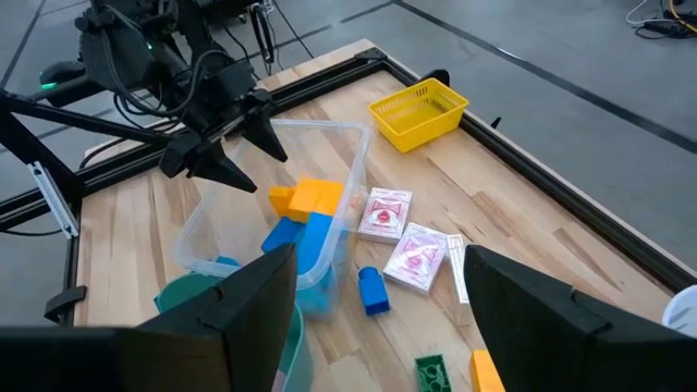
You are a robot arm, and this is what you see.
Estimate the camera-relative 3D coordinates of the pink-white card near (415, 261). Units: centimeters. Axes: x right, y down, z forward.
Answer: (9.1, 8.8, 48.5)
